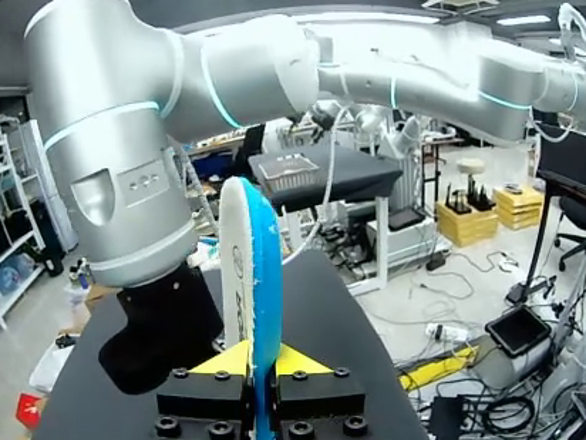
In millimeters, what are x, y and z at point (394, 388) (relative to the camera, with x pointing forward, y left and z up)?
(396, -165, -256)

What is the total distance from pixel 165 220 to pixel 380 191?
142.5 centimetres

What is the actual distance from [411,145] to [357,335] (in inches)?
64.47

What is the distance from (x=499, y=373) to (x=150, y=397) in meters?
1.139

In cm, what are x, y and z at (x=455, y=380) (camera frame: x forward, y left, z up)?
(99.6, -70.4, -65.5)

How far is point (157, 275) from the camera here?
19.4 cm

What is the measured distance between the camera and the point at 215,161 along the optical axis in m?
4.270

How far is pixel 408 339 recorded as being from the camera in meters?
1.399

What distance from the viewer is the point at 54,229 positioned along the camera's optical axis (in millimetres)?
2964

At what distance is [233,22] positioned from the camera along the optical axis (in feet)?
12.464

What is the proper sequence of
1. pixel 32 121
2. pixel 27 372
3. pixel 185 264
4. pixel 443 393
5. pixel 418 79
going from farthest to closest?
pixel 32 121 > pixel 27 372 > pixel 443 393 > pixel 418 79 > pixel 185 264

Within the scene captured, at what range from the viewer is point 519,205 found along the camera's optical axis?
2.108 metres

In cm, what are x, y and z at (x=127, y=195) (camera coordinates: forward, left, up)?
(17.3, 10.6, 1.7)

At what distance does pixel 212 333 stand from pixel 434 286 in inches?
71.80

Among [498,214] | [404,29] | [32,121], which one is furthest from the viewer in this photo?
[404,29]

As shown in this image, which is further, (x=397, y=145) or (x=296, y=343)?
(x=397, y=145)

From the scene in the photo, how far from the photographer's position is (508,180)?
3110 millimetres

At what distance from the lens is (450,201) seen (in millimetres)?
2240

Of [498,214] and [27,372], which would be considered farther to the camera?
[498,214]

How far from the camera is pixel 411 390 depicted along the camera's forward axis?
1.056m

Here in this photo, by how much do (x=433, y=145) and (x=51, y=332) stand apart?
343.3 centimetres

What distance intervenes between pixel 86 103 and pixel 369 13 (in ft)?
18.657
